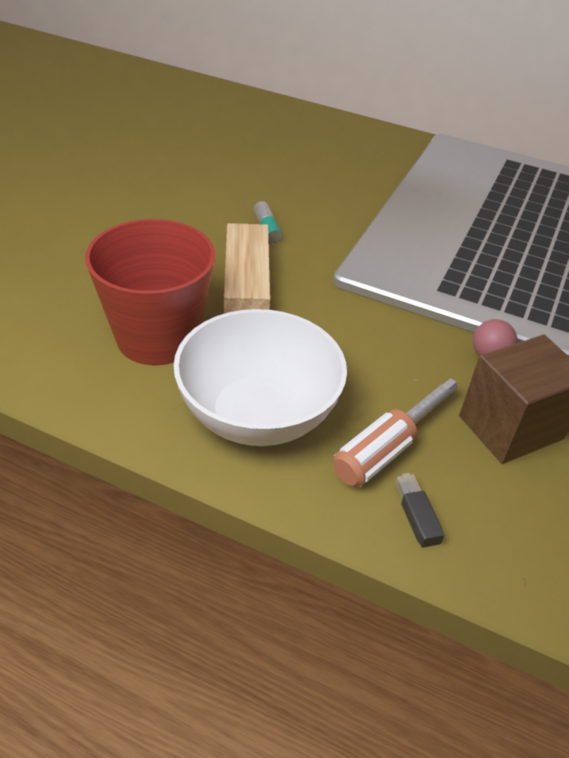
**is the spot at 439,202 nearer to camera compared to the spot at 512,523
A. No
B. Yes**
A.

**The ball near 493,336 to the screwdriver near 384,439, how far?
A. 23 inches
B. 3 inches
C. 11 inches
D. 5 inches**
D.

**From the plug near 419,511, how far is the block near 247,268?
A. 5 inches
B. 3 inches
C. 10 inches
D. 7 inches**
C.

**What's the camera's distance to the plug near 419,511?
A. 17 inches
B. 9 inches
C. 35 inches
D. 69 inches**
A.

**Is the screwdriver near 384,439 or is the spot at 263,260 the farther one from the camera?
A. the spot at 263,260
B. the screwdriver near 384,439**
A.

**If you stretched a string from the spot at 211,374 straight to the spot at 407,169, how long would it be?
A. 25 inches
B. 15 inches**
B.

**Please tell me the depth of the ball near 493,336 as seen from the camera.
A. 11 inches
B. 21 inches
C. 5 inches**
B.

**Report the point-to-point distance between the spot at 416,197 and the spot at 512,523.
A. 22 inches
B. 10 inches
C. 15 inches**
C.

